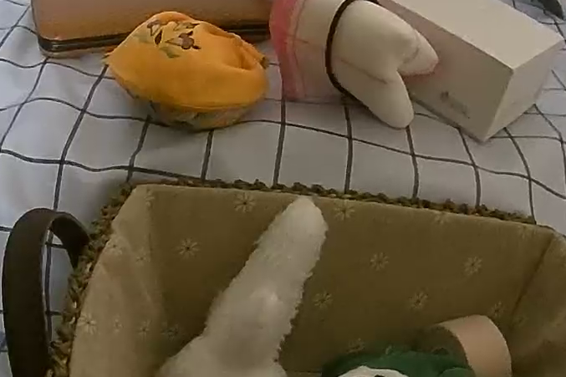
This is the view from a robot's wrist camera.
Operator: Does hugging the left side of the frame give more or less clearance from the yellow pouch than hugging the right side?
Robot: Less
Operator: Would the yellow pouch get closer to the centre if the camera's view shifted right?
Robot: No
